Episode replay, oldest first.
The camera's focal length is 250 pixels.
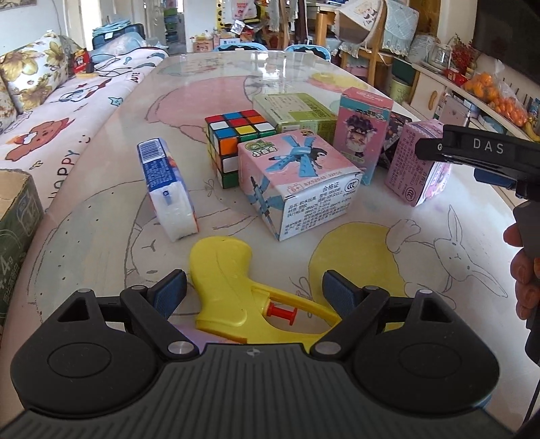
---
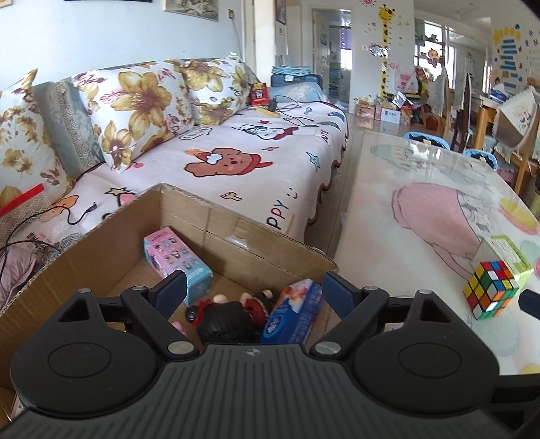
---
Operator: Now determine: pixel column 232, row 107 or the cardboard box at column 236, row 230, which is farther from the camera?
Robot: Pixel column 232, row 107
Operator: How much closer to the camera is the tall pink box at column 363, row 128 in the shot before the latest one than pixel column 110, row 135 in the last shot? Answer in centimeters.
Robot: 47.2 centimetres
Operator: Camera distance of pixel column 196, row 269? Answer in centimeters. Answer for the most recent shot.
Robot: 24.8 centimetres
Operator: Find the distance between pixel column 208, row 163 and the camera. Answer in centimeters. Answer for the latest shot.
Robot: 79.8 centimetres
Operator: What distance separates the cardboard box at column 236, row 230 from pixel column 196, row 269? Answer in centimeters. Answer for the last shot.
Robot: 5.8 centimetres
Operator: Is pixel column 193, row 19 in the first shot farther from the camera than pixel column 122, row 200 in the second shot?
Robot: Yes
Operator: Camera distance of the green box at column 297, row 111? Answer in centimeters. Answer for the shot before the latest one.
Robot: 22.7 centimetres
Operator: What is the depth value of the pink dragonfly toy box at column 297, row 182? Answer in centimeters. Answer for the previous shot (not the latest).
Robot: 15.2 centimetres
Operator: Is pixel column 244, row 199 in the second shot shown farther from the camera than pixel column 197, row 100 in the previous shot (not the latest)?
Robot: Yes
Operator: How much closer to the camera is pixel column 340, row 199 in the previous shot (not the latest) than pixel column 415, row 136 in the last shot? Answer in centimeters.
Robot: 70.4 centimetres
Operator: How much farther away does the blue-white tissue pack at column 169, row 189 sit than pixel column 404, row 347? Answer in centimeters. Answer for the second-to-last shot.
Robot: 9.5 centimetres
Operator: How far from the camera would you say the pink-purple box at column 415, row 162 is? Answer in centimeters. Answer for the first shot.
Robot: 18.5 centimetres
